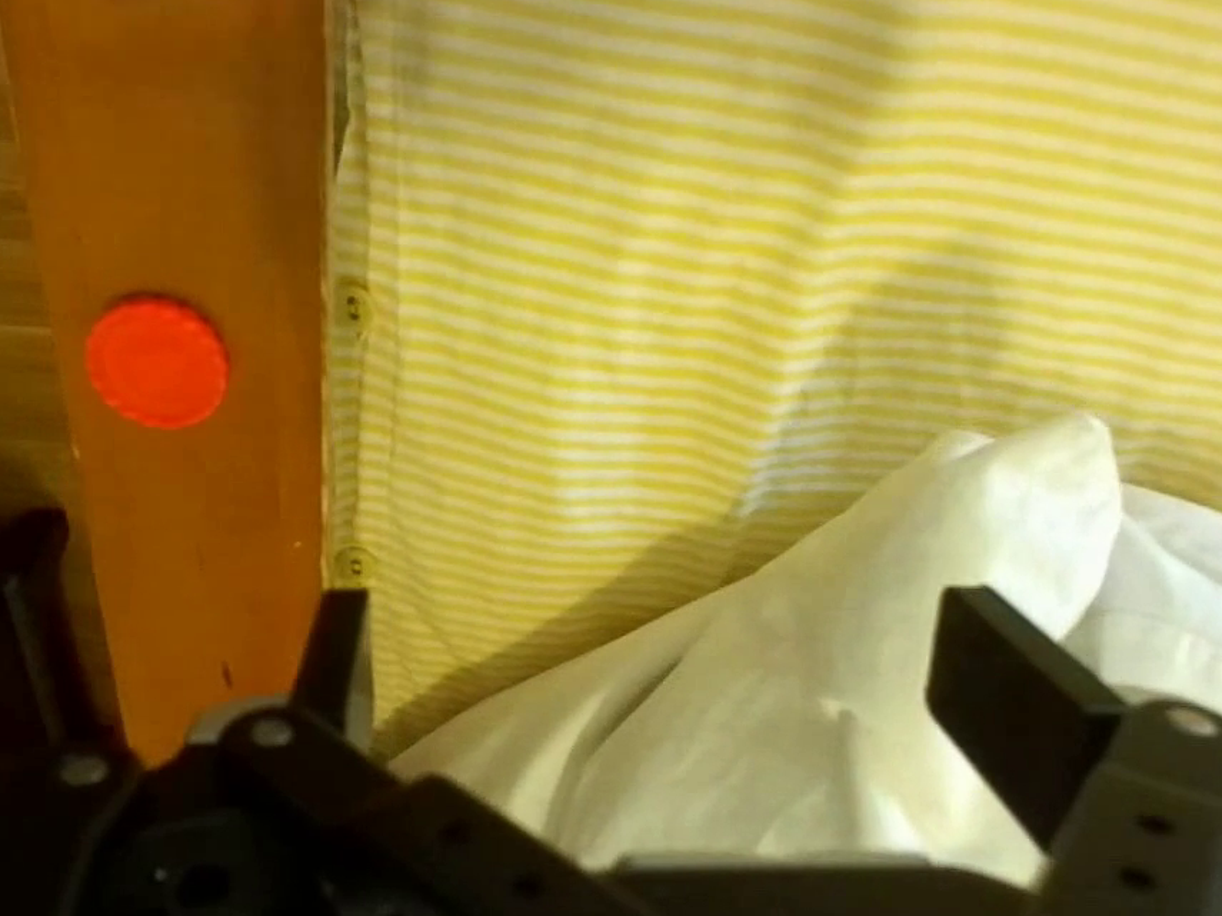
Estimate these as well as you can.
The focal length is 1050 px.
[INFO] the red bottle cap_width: 1.3 inches
